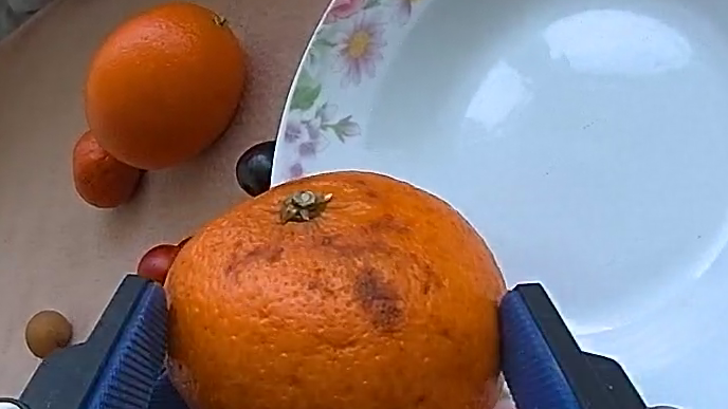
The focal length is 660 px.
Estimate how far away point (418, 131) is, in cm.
20.0
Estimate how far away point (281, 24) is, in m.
0.283
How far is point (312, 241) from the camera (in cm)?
11.2
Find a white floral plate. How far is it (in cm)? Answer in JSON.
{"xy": [630, 41], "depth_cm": 16.5}
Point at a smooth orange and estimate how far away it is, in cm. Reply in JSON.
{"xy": [335, 309], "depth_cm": 10.3}
